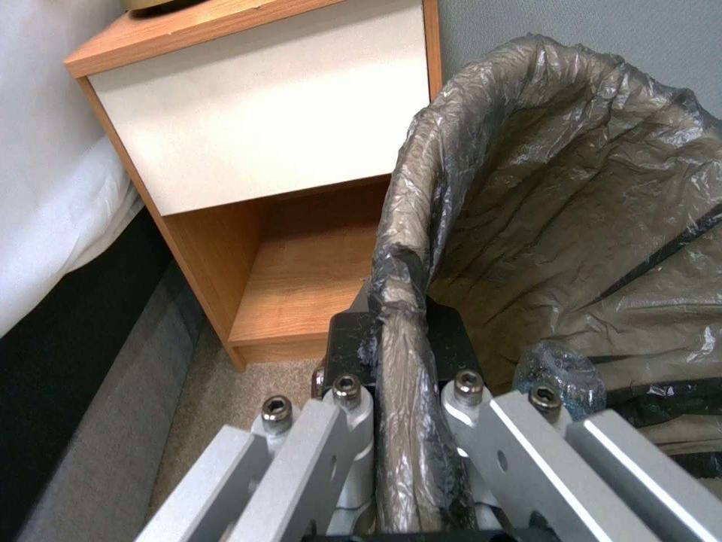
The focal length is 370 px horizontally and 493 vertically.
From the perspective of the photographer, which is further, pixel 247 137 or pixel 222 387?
pixel 222 387

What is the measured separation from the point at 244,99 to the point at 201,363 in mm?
437

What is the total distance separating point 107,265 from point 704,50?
0.842 metres

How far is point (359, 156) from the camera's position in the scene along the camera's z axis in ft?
1.406

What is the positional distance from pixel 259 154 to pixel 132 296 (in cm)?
26.3

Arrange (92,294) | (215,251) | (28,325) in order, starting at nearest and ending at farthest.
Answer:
1. (28,325)
2. (92,294)
3. (215,251)

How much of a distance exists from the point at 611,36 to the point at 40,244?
0.729 meters

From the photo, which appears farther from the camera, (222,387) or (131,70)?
(222,387)

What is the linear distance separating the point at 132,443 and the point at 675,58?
0.890m

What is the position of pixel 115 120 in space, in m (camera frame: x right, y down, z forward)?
(-0.290, -0.134, 0.431)

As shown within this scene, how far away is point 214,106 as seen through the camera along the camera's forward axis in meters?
0.412

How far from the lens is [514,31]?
0.537m

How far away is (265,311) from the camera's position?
25.70 inches

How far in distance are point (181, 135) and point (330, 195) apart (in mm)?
383

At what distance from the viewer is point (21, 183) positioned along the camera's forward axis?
1.255ft

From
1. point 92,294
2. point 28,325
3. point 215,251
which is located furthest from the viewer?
point 215,251

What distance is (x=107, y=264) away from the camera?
0.482 metres

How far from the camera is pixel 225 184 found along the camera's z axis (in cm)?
46.5

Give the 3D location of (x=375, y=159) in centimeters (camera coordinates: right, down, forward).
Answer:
(1.7, -9.8, 42.9)

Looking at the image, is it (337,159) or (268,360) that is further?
(268,360)

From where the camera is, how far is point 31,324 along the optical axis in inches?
15.09

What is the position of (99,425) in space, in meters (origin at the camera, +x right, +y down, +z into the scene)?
(-0.348, 0.154, 0.485)

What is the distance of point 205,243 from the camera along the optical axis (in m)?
0.594
